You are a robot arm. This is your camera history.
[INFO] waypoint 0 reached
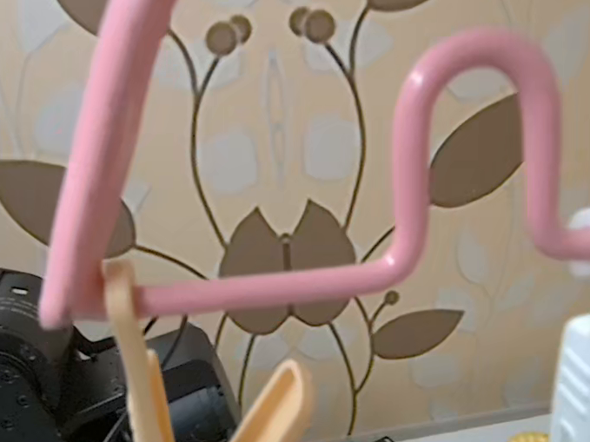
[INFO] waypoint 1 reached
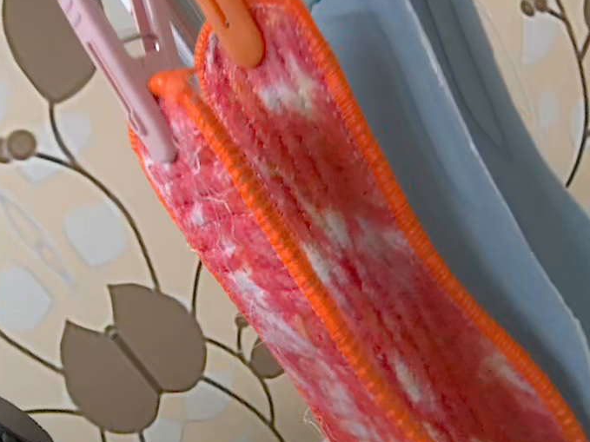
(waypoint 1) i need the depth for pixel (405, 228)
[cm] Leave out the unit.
15
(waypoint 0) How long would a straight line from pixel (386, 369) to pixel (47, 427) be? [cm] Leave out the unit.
50
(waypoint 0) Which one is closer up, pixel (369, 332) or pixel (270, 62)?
pixel (270, 62)
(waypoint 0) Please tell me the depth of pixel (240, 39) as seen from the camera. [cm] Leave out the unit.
57
